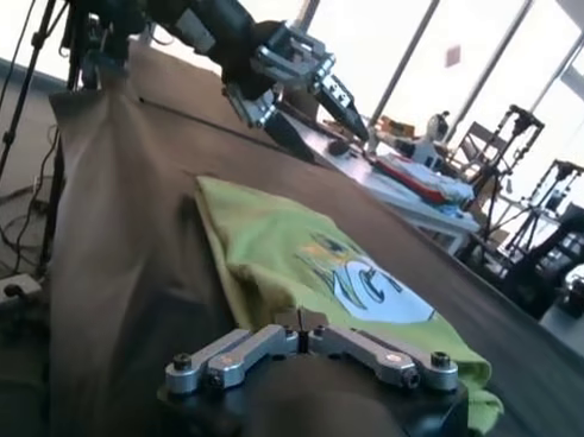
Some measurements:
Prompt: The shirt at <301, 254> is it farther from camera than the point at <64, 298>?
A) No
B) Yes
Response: B

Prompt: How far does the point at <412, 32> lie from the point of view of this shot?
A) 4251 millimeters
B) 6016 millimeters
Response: A

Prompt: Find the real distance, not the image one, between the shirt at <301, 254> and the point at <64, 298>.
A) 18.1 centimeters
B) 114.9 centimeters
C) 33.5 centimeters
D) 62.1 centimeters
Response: A

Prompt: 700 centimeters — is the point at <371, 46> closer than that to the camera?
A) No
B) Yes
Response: B

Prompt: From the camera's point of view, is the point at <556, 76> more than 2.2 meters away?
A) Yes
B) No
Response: A

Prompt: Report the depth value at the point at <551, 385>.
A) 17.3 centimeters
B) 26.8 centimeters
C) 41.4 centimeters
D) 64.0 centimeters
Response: C

